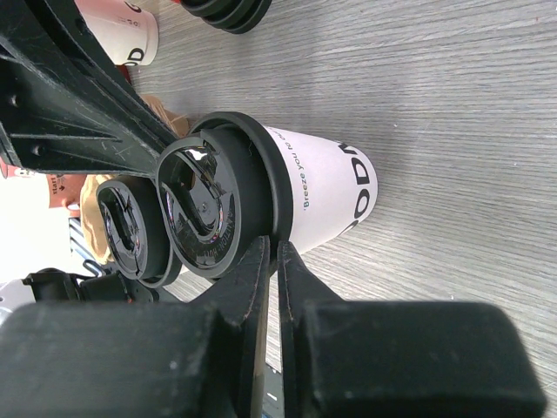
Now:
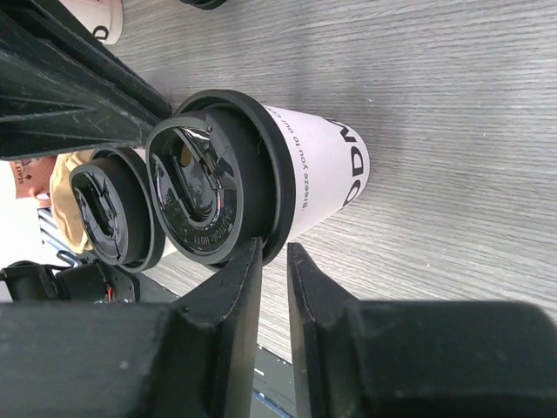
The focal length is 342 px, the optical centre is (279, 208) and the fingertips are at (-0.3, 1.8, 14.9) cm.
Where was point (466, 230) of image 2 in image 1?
[493, 263]
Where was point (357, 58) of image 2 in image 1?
[382, 83]
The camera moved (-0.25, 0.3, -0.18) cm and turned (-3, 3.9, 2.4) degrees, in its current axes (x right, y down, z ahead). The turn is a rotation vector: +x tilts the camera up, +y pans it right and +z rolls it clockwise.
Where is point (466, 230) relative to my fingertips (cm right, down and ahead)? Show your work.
Same point in image 1: (493, 263)
Lens distortion: small
With the camera's turn undone = (493, 263) rotated by (3, -3.9, -2.4) degrees = (462, 235)
Disparity in y = 235 − 230 = 5 px, too small to triangulate
Depth ≈ 19.8 cm
Right of the camera = (x − centre x) × depth ÷ focal length = (466 − 279) × 19.8 ÷ 342 = 10.8 cm
Down from the camera = (y − centre y) × depth ÷ focal length = (230 − 208) × 19.8 ÷ 342 = 1.3 cm
Offset = (right, down, depth) − fingertips = (10.8, 1.3, 19.8) − (-0.3, 1.8, 14.9) = (11.1, -0.5, 4.9) cm
Between the fingers? no
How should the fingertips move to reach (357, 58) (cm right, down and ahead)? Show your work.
Same point in image 1: (382, 83)
Lens distortion: small
With the camera's turn undone = (382, 83) rotated by (3, -3.9, -2.4) degrees = (353, 61)
Disparity in x = 353 − 357 = -4 px, too small to triangulate
Depth ≈ 21.9 cm
Right of the camera = (x − centre x) × depth ÷ focal length = (357 − 279) × 21.9 ÷ 342 = 5.0 cm
Down from the camera = (y − centre y) × depth ÷ focal length = (58 − 208) × 21.9 ÷ 342 = -9.6 cm
Offset = (right, down, depth) − fingertips = (5.0, -9.6, 21.9) − (-0.3, 1.8, 14.9) = (5.3, -11.4, 7.0) cm
Between the fingers? no
